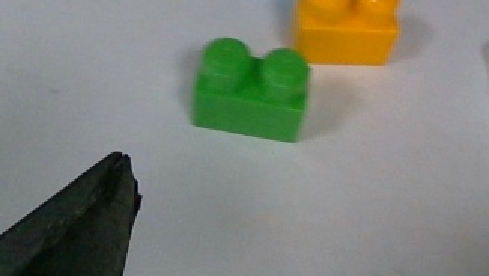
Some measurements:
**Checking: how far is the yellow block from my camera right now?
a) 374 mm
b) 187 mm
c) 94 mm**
a) 374 mm

